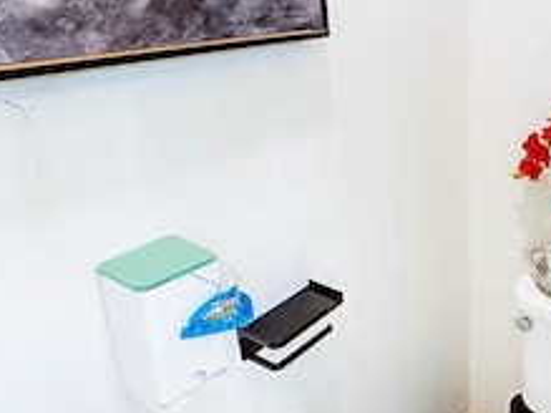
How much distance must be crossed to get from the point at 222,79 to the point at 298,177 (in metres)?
0.24

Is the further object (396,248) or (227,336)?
(396,248)

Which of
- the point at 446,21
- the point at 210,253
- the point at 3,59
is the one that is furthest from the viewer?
the point at 446,21

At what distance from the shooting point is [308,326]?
1.07m

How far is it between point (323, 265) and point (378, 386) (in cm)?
43

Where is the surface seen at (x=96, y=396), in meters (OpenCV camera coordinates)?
(-0.22, 0.26, 0.97)

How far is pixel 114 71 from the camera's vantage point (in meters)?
0.84

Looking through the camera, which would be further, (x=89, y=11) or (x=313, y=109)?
(x=313, y=109)

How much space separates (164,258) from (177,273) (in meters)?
0.04

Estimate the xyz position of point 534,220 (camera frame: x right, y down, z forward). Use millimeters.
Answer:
(671, 43, 1361)

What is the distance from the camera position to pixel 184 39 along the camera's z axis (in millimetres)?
849

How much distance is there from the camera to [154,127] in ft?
2.95

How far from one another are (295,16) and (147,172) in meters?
0.33

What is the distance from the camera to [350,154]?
3.81ft

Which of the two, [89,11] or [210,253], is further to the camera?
[210,253]

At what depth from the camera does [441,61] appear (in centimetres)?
127

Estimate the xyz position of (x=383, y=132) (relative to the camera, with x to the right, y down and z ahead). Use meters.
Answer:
(0.24, -0.16, 1.21)

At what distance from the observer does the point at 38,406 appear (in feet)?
3.02

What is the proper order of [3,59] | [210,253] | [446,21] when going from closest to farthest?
[3,59] < [210,253] < [446,21]

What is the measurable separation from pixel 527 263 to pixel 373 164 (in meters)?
0.52

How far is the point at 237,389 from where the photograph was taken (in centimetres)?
114

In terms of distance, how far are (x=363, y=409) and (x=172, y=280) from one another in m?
0.75

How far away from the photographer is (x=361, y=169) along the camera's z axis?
3.92 feet
